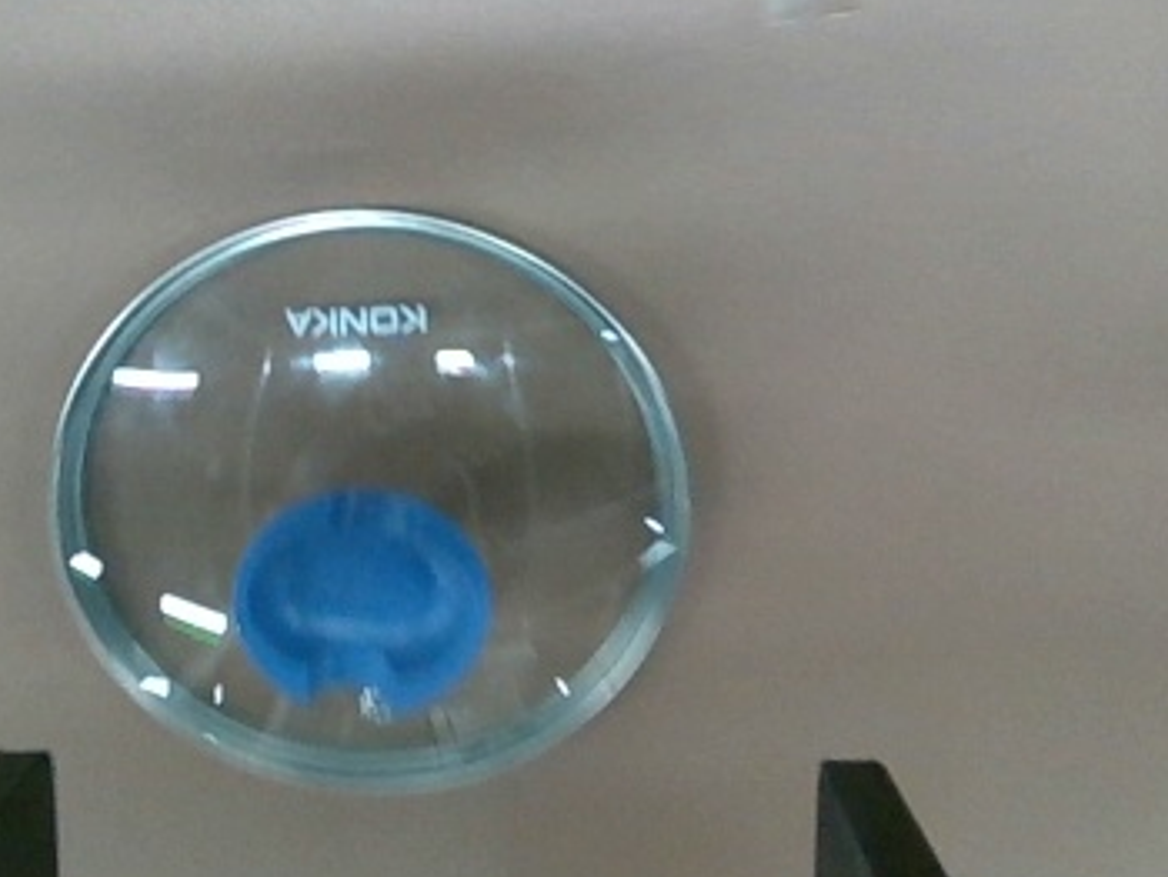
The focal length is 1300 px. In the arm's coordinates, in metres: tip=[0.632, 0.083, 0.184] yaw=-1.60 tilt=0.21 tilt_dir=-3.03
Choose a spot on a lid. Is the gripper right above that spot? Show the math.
Lid: pixel (368, 461)
Going straight down, the gripper lands at: (461, 316)
Offset right in the image ≈ -0.027 m
Offset up in the image ≈ -0.041 m
Image right, in the arm's axes = (cos(yaw), sin(yaw)) = (cos(-1.60), sin(-1.60)) = (-0.029, -1.000)
Image up, in the arm's axes = (-sin(yaw), cos(yaw)) = (1.000, -0.029)
Move = offset right × image right + offset up × image up = -0.027 × (-0.029, -1.000) + (-0.041) × (1.000, -0.029) = (-0.040, 0.028) m
Target = tip + move = (0.632, 0.083) + (-0.040, 0.028) = (0.592, 0.111) m
Distance to move = √((-0.040)² + 0.028²) = 0.049 m
Lined up (within 0.02 m)? 0.049 ≥ 0.02, so no
